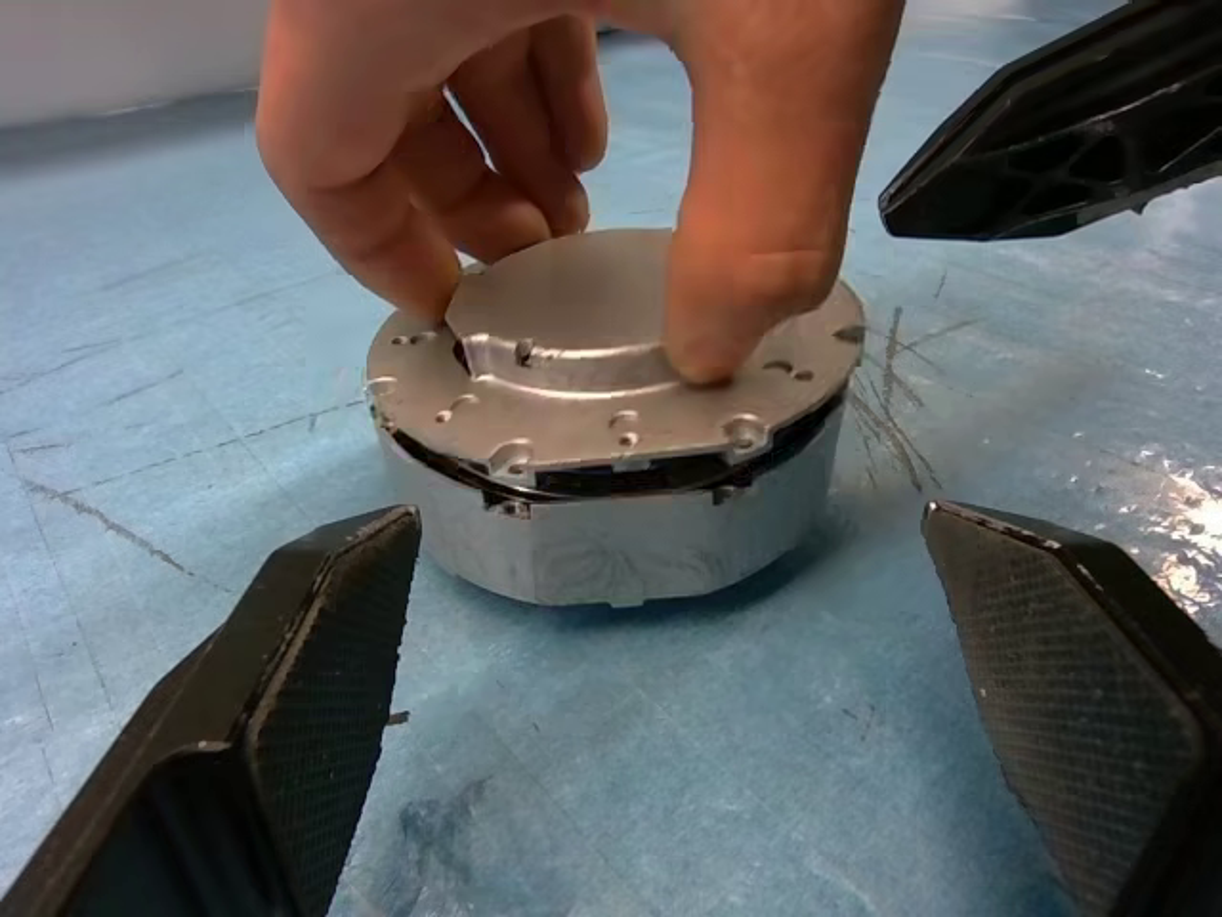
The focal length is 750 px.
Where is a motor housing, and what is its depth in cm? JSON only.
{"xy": [611, 547], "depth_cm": 12.3}
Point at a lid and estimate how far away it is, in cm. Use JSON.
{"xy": [594, 365], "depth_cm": 12.0}
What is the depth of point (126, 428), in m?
0.20
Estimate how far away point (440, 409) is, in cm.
12.5
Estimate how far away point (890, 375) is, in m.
0.20
